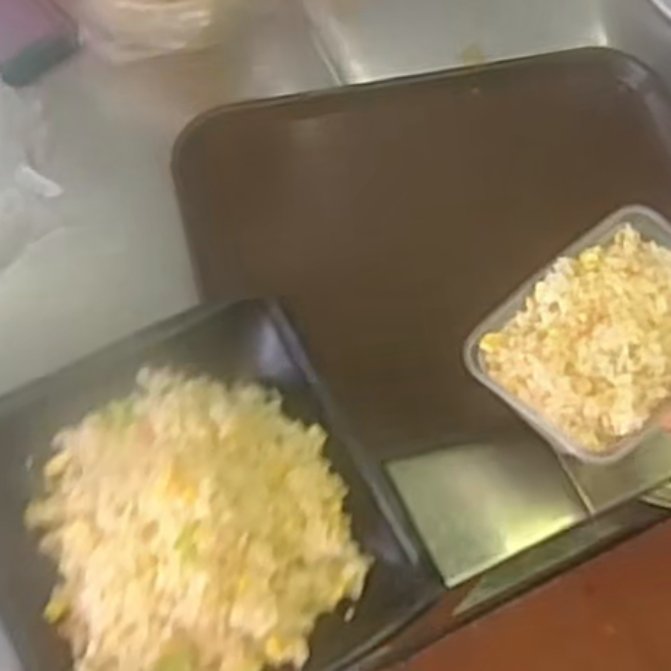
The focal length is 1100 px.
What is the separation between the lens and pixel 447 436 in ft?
3.08

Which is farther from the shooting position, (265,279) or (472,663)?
(472,663)

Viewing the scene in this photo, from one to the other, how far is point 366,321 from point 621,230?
286 millimetres

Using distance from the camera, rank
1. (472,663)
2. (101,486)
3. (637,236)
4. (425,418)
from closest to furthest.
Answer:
(101,486), (637,236), (425,418), (472,663)

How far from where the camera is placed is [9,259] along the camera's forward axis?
2.643 feet

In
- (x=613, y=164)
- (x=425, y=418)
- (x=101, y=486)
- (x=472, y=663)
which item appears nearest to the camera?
(x=101, y=486)

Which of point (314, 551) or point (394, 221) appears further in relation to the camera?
point (394, 221)

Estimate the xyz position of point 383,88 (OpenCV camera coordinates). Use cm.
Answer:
(4.0, -20.2, 88.5)

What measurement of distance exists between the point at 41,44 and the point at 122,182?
0.13 m

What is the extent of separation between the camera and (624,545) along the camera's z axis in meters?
1.40

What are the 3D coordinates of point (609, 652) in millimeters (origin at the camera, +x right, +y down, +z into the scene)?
(341, 391, 1401)

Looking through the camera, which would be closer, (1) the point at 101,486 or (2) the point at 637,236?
(1) the point at 101,486

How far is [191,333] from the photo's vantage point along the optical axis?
640mm

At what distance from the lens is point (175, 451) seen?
0.58 m

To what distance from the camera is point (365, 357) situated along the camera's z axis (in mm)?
948

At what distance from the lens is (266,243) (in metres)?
0.92

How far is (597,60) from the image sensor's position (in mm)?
832

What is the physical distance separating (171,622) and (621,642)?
0.96m

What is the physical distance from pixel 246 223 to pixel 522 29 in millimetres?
294

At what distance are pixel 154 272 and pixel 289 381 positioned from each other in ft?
1.08

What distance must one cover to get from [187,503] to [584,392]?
24.6 centimetres

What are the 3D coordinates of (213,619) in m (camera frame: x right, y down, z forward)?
(-0.062, 0.143, 0.578)

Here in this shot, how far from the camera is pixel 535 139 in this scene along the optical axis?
2.860 feet
